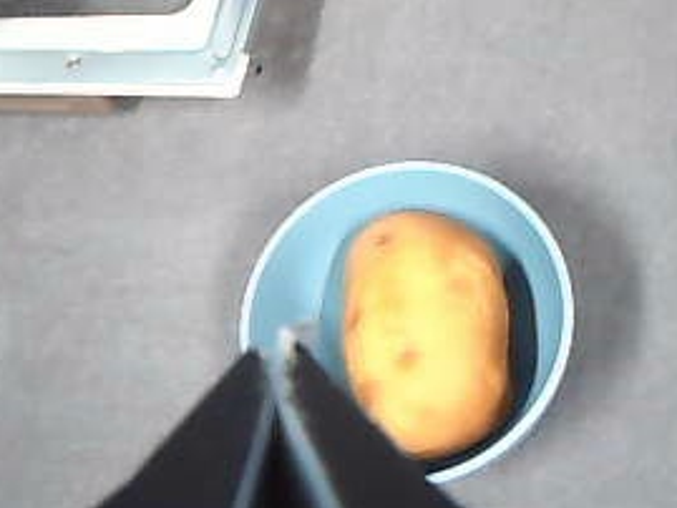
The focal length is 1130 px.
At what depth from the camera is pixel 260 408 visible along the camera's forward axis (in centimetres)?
11.3

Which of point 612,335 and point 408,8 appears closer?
point 612,335

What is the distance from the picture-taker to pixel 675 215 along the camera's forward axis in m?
0.45

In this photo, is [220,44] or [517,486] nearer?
[517,486]

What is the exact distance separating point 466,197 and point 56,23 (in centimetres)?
22.8

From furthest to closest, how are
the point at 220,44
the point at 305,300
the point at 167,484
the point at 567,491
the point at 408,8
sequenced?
the point at 408,8, the point at 220,44, the point at 305,300, the point at 567,491, the point at 167,484

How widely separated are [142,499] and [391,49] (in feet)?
1.45

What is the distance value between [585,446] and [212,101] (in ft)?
0.77

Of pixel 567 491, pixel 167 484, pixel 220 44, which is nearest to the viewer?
pixel 167 484

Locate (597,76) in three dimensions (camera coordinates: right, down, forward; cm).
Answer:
(11.0, -7.6, 48.3)

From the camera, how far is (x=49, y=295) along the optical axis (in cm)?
52.3

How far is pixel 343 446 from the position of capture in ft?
0.34

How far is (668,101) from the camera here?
470 mm

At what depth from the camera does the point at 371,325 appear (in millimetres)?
407

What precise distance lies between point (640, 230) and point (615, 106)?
0.06 metres

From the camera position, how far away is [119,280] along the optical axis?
1.694ft

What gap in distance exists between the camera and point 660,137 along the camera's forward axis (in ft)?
1.53

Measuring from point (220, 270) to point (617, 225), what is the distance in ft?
0.56

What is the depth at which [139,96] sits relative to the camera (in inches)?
21.72

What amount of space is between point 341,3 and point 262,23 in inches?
1.58

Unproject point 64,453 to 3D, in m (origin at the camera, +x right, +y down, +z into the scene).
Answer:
(-0.118, 0.085, 0.491)

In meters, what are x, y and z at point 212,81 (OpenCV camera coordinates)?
(-0.055, -0.075, 0.487)

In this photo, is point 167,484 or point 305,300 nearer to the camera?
point 167,484
